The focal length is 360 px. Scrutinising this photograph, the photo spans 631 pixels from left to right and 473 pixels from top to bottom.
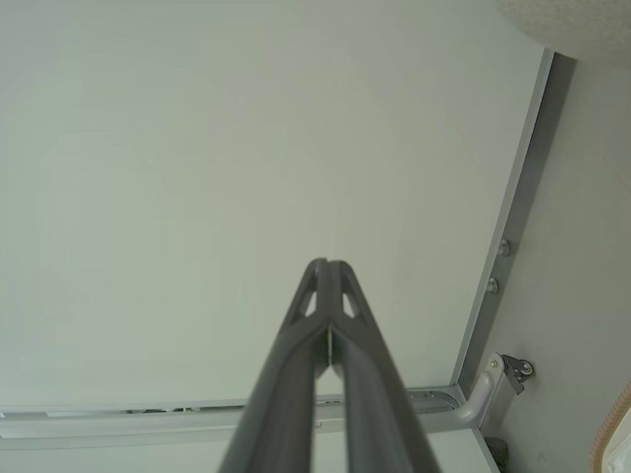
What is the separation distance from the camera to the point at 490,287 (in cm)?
84.5

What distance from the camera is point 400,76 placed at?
58.0 centimetres

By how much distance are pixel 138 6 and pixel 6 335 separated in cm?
70.8

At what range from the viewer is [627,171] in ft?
1.680

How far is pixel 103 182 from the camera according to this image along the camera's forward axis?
2.019ft

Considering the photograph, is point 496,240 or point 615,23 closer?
point 615,23

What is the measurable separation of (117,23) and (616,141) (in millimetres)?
760

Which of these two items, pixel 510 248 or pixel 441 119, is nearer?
pixel 441 119

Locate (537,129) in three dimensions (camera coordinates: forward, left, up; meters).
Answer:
(0.705, -0.439, 0.211)

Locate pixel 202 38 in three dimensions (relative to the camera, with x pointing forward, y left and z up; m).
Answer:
(0.537, 0.167, 0.295)

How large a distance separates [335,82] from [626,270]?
52.1 cm

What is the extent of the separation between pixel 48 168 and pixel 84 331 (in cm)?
35.5

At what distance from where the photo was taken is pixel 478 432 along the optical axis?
30.97 inches

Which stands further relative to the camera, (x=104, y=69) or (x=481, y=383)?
(x=481, y=383)

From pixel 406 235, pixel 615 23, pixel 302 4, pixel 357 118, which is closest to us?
pixel 615 23

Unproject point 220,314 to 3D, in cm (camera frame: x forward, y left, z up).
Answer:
(76.4, 20.0, -16.6)

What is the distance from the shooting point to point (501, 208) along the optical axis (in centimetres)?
70.4

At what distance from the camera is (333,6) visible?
1.739 feet

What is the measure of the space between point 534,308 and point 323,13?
2.193ft

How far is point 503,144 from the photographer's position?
25.35 inches

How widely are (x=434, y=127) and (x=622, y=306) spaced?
398mm

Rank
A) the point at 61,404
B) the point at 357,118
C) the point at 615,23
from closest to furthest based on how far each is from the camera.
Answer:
the point at 615,23
the point at 357,118
the point at 61,404

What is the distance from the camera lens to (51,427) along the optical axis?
79.7cm
